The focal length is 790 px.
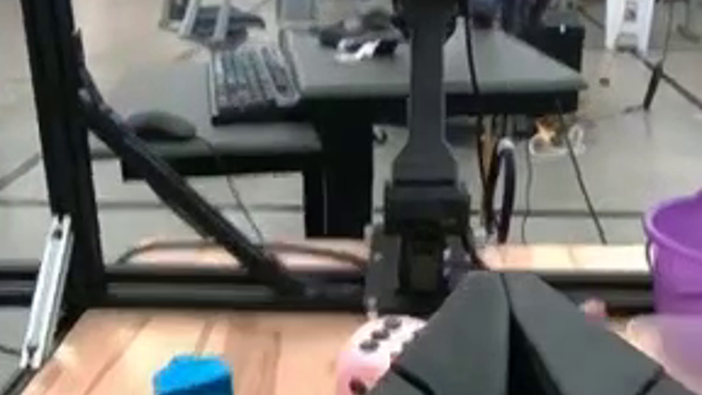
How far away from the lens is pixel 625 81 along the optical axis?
190.64 inches

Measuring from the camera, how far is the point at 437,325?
0.286 feet

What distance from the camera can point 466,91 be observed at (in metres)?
1.20

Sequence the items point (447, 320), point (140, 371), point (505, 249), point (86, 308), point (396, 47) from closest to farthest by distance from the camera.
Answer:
1. point (447, 320)
2. point (140, 371)
3. point (86, 308)
4. point (505, 249)
5. point (396, 47)

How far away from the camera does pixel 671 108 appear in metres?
4.46

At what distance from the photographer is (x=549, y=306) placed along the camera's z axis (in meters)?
0.09

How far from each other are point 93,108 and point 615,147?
3.44m

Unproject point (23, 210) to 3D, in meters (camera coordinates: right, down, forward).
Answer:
(-1.241, 0.048, 3.177)

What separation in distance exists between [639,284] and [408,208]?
0.940 ft

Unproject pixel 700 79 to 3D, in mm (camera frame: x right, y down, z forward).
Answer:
(2327, -784, 5028)

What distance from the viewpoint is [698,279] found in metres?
0.67

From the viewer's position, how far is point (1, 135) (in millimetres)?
3920

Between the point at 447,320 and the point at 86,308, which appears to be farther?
the point at 86,308

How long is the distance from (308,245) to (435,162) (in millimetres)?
259

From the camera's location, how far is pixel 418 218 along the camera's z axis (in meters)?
0.81

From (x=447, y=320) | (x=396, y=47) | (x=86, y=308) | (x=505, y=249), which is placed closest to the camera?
(x=447, y=320)

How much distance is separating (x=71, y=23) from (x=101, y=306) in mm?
302

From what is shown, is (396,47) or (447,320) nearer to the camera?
(447,320)

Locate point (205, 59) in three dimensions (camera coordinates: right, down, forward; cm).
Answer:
(-28.3, -27.5, 160.8)

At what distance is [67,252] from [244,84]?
2.003 feet

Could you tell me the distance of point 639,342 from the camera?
2.297 feet

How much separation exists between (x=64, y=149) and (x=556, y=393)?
79.5cm
